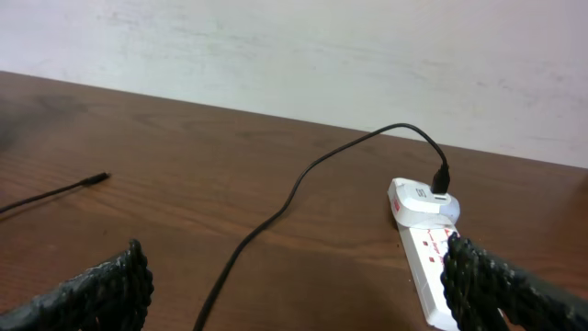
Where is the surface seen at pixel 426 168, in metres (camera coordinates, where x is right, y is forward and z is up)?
(0.225, 0.494, -0.008)

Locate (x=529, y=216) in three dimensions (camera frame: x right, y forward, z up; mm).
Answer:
(332, 411, -73)

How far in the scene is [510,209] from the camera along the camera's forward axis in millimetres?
421

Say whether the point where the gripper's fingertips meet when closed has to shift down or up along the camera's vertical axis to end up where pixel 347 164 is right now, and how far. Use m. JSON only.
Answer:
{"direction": "up", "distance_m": 0.035}

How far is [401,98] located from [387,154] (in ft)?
0.44

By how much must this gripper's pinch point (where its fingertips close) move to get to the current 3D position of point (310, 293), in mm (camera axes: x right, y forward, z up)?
(18, 177, -84)

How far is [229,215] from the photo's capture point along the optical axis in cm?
34.8

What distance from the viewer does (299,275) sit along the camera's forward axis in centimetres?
28.8

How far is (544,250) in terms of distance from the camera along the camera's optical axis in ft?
1.17

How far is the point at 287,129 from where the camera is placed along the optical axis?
0.56m

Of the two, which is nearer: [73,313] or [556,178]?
[73,313]

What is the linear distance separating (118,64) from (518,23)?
0.74 meters

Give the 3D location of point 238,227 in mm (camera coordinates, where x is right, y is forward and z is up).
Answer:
(-59, 333, -71)

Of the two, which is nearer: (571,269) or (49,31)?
(571,269)

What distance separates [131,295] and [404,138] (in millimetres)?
579

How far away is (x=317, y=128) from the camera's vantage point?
22.99 inches

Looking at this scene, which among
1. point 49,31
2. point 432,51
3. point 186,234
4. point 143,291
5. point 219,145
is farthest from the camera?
point 49,31

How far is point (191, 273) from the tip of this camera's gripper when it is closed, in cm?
21.5

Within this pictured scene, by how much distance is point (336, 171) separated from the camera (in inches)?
18.01

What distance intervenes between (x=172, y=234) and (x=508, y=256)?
0.38m

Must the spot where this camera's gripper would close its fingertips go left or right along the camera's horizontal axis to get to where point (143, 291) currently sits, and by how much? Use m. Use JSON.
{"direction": "left", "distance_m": 0.046}

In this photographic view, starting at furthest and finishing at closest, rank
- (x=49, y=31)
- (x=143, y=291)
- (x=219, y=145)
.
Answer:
(x=49, y=31) → (x=219, y=145) → (x=143, y=291)

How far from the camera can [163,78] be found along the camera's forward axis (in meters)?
0.60

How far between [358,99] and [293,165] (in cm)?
22.4

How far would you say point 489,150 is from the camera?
2.001ft

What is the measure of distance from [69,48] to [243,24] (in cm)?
36.4

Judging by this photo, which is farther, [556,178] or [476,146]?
[476,146]
